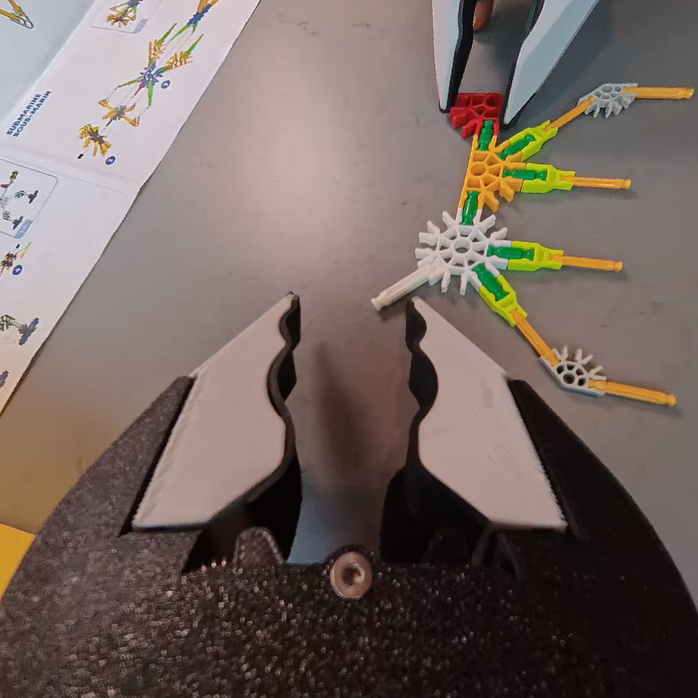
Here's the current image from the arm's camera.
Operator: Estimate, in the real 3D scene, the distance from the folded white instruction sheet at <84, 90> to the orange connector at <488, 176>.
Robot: 280 millimeters
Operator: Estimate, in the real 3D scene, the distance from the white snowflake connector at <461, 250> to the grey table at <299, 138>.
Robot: 112 millimeters
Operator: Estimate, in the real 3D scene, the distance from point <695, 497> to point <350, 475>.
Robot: 112 millimeters
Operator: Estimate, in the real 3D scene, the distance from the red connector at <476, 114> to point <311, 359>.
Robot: 137 millimeters
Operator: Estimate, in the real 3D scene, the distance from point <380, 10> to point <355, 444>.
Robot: 242 millimeters
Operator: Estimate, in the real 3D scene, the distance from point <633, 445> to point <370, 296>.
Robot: 109 millimeters
